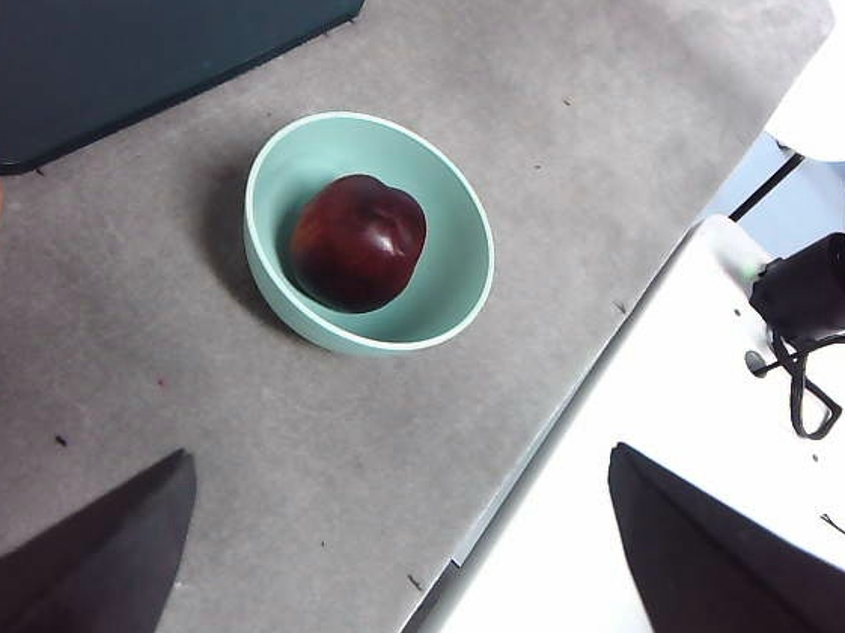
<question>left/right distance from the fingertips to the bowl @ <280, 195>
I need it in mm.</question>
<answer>That's 61mm left.</answer>
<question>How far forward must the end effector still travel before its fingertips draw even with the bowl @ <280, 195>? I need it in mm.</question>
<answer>Roughly 226mm ahead of the tips.</answer>
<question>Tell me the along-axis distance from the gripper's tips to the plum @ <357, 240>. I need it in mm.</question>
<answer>The plum @ <357, 240>: 186mm.</answer>
